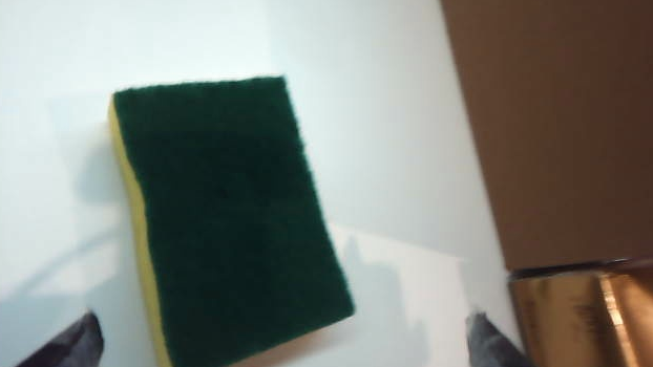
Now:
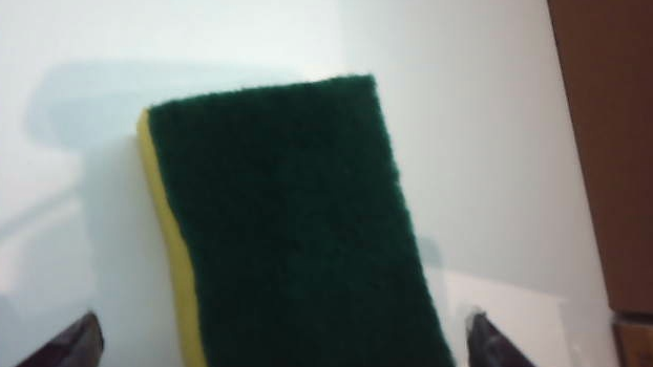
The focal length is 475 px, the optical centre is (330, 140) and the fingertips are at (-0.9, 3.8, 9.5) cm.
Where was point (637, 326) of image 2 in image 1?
[524, 279]
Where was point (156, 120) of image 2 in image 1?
[119, 101]
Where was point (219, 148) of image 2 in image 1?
[164, 122]
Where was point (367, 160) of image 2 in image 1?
[279, 135]
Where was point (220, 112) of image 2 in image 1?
[166, 97]
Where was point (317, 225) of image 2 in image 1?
[239, 179]
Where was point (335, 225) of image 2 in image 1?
[253, 180]
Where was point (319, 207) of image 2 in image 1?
[241, 166]
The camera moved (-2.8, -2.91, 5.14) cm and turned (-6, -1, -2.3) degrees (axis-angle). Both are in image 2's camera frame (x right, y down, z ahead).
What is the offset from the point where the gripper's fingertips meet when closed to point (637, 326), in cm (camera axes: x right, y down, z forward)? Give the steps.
Same point in image 1: (524, 279)
Lens distortion: small
With the camera's turn undone = (524, 279) rotated by (6, 1, 2.3) degrees = (524, 235)
Disparity in x = 524 - 637 = -113 px
Pixels from centre = 524 - 330 = 194 px
Depth = (focal length × move right - pixels from centre × move ahead) / disparity = (475 × (-2.8) - 194 × 5.14) / (-113) = (-1330 - 997.16) / (-113) = -2327.16 / (-113) = 20.6 cm
Right of the camera = (x - centre x) × depth / focal length = (637 - 330) × 20.6 / 475 = 13.3 cm
Down from the camera = (y - centre y) × depth / focal length = (326 - 140) × 20.6 / 475 = 8.1 cm
From the fingertips = (right, down, depth) - fingertips = (13.3, 8.1, 20.6) - (-0.9, 3.8, 9.5) = (14.2, 4.3, 11.1) cm
Between the fingers? no
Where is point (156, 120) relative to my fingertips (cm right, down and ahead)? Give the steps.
Same point in image 1: (119, 101)
Lens distortion: small
With the camera's turn undone = (119, 101) rotated by (6, 1, 2.3) degrees = (129, 42)
Disparity in y = 42 - 120 = -78 px
Pixels from centre = 42 - 140 = -98 px
Depth = (focal length × move down - pixels from centre × move ahead) / disparity = (475 × (-2.91) - (-98) × 5.14) / (-78) = (-1382.25 - (-503.72)) / (-78) = -878.53 / (-78) = 11.3 cm
Right of the camera = (x - centre x) × depth / focal length = (156 - 330) × 11.3 / 475 = -4.1 cm
Down from the camera = (y - centre y) × depth / focal length = (120 - 140) × 11.3 / 475 = -0.5 cm
From the fingertips = (right, down, depth) - fingertips = (-4.1, -0.5, 11.3) - (-0.9, 3.8, 9.5) = (-3.2, -4.3, 1.8) cm
Between the fingers? no
